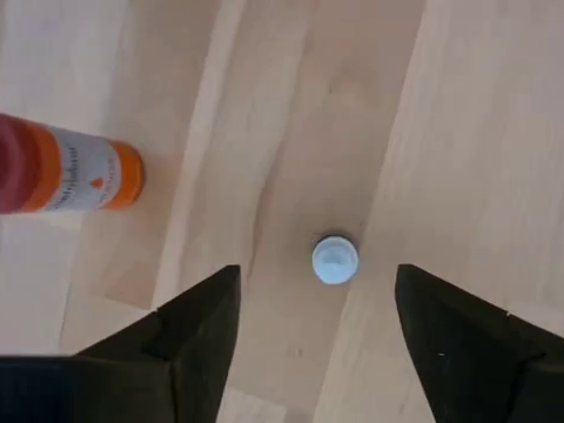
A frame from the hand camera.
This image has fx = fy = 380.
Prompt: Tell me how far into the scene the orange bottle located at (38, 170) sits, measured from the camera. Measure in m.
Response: around 0.136 m

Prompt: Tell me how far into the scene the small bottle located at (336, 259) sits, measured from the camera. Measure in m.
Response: around 0.155 m

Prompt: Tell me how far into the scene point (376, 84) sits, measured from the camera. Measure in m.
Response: around 0.182 m

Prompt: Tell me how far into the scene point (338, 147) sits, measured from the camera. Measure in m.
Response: around 0.187 m

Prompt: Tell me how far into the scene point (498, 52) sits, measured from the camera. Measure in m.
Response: around 0.172 m

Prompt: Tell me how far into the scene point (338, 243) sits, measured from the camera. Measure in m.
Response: around 0.158 m

